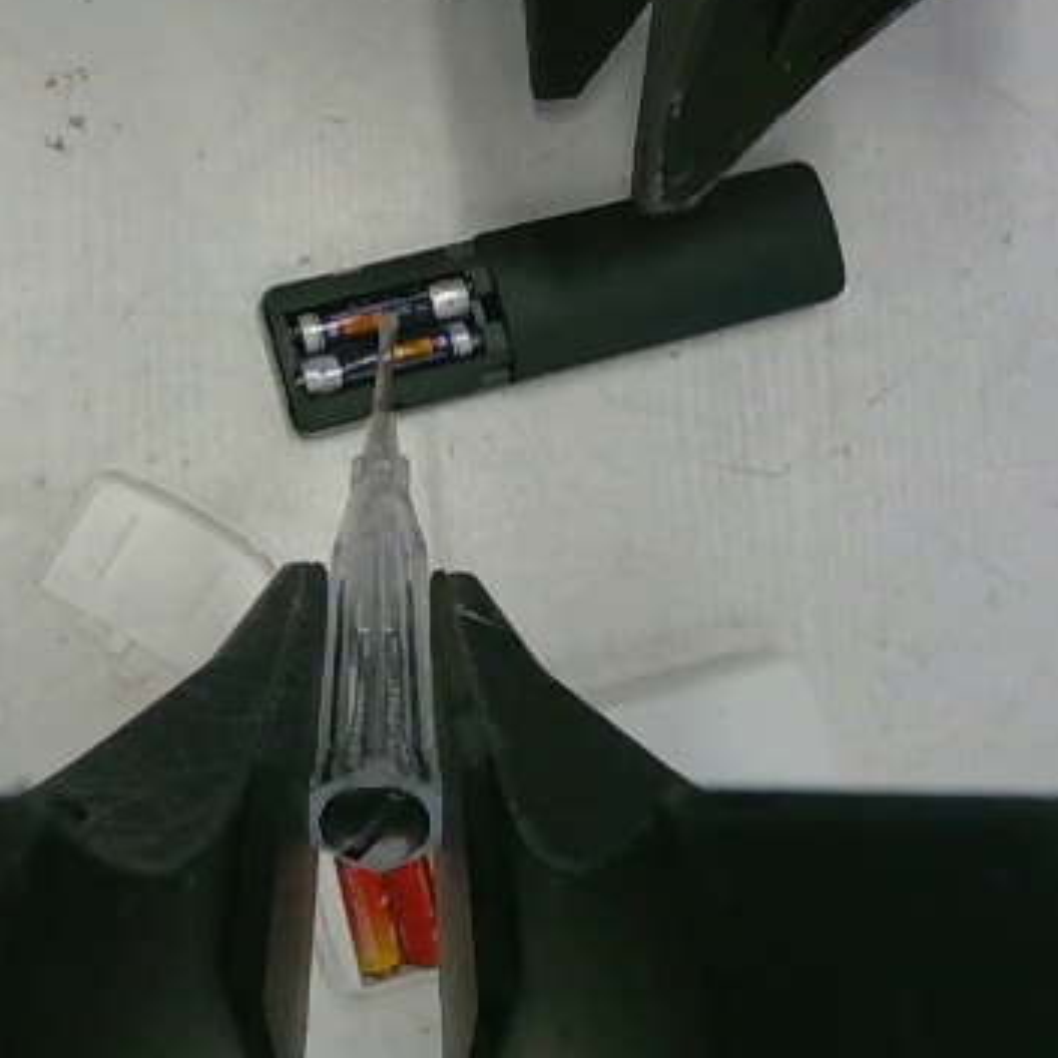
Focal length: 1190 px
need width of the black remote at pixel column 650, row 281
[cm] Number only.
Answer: 3.8
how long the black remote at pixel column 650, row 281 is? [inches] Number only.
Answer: 5.9
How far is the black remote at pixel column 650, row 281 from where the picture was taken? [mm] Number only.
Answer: 297
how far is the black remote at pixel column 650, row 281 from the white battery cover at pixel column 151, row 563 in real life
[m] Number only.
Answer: 0.141
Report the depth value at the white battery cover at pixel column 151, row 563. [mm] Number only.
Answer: 281
